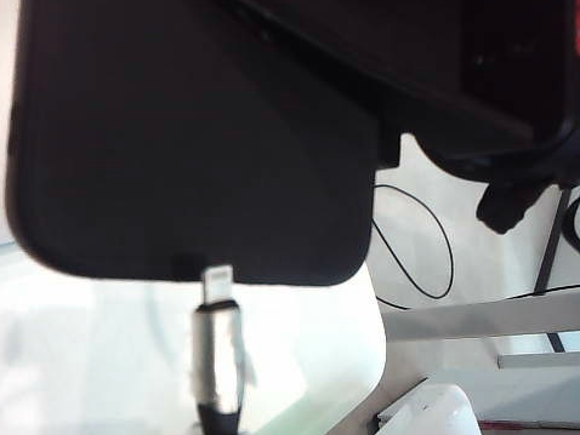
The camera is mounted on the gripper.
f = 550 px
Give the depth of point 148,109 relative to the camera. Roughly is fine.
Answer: Point 148,109 sits 10 centimetres from the camera.
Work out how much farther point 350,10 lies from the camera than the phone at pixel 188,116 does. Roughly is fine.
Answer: The camera's distance to point 350,10 is greater than its distance to the phone at pixel 188,116 by 2 centimetres.
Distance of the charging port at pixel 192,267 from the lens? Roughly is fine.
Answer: Measured from the camera, the charging port at pixel 192,267 is 10 centimetres away.
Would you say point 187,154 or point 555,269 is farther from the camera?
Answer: Of point 187,154 and point 555,269, the more distant from the viewpoint is point 555,269.
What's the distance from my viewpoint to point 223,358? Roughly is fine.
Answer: The photo places point 223,358 at a depth of 10 centimetres.
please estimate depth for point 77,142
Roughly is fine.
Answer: Seen from the camera, point 77,142 lies at a depth of 9 centimetres.
